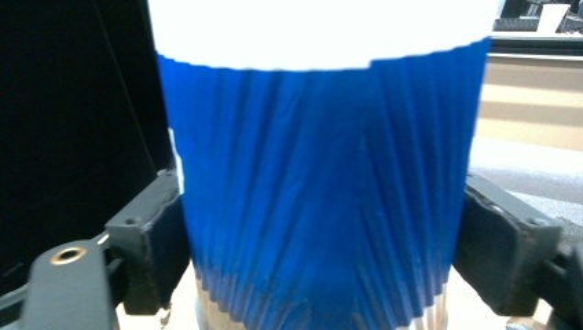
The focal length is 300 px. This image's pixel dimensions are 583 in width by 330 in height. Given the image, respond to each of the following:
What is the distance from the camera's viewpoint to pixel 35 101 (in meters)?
0.76

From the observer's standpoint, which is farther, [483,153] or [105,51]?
[483,153]

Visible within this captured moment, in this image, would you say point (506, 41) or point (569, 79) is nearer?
point (506, 41)

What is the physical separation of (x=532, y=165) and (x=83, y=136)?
1667 millimetres

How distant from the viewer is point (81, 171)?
0.83m

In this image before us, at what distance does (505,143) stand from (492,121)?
0.379ft

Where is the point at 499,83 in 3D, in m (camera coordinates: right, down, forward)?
(0.819, -0.322, 1.155)

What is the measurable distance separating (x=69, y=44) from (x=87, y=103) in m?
0.17

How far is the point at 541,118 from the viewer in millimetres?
1167

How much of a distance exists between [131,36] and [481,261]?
1.21 meters

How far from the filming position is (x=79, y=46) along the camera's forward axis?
2.780 feet

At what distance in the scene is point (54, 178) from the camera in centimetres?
78.2

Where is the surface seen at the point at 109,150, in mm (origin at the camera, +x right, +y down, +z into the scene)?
(-539, -45, 885)

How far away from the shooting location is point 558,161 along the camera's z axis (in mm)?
1211

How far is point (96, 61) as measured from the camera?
2.897 ft

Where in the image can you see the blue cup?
[323, 172]

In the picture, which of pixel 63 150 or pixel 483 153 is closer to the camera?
pixel 63 150

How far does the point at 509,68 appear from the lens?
111.9cm
